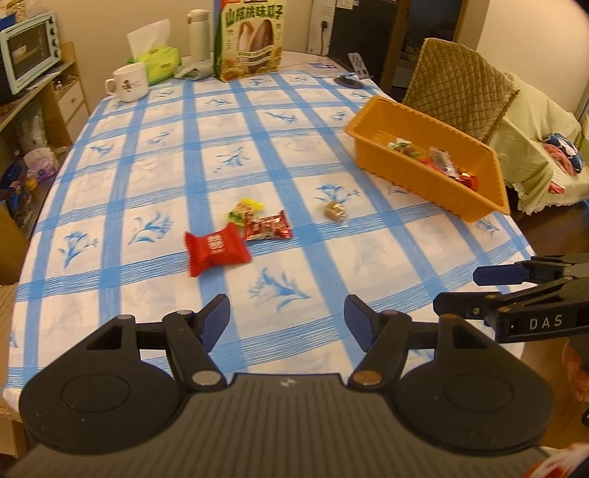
| farther from camera (point (x=364, y=189) vs point (x=407, y=286)) | Point (x=364, y=189) |
| lens-to-point (x=353, y=135) distance | 353 mm |
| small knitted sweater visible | Nope |
| farther one between point (x=395, y=210) and the red pillow pack at pixel (x=215, y=250) | Point (x=395, y=210) |
